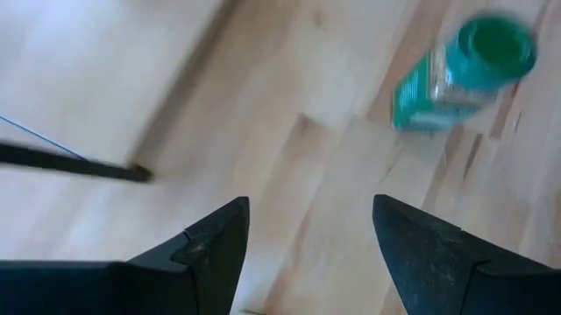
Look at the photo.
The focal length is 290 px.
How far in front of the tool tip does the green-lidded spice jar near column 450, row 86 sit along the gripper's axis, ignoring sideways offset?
78 millimeters
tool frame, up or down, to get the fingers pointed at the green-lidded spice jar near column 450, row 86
up
